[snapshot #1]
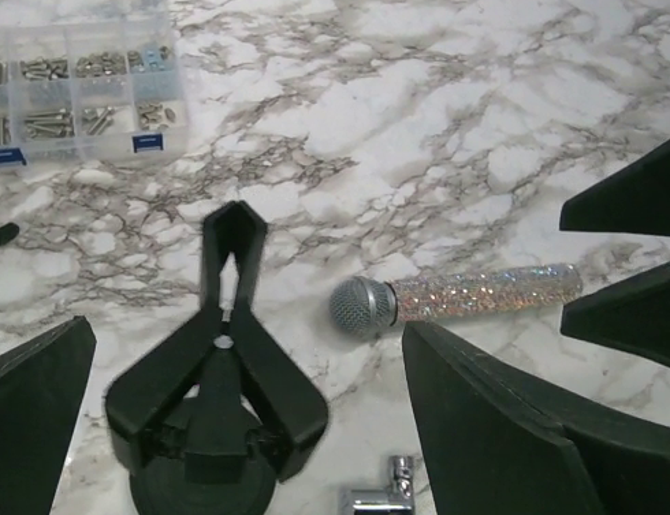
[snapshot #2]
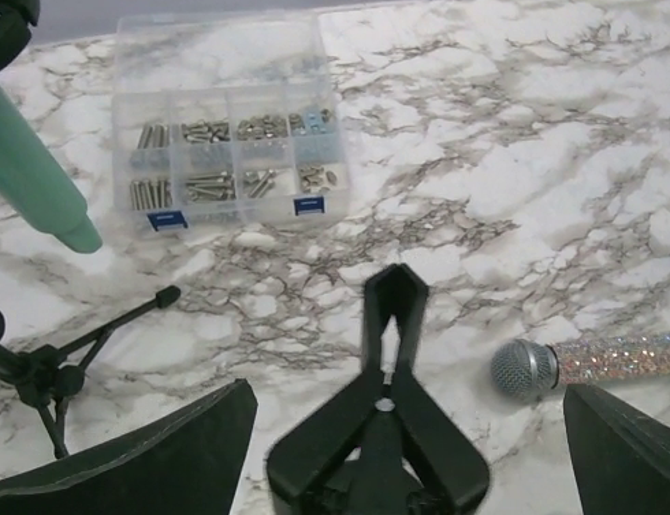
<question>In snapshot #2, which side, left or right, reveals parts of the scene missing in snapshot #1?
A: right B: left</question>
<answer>B: left</answer>
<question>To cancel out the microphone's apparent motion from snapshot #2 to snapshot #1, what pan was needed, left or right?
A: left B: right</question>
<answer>A: left</answer>
